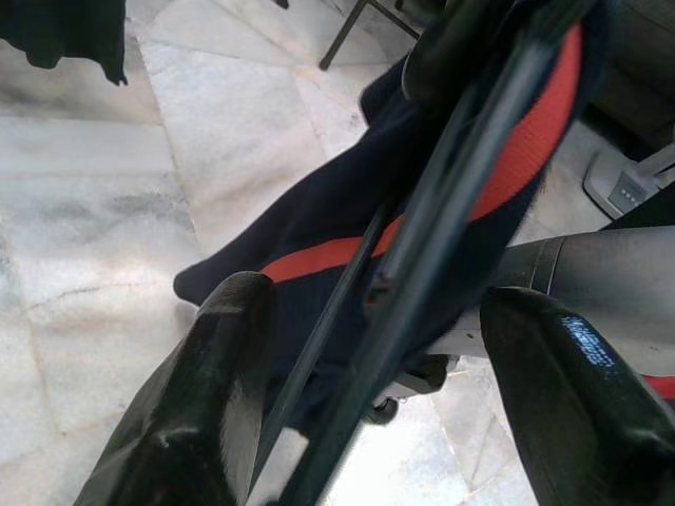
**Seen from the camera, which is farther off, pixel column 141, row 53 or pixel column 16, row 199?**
Pixel column 141, row 53.

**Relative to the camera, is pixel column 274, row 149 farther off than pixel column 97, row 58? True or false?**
True.

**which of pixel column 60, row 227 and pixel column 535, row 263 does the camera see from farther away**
Pixel column 60, row 227.

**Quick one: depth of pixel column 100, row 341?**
Approximately 67.7 centimetres.

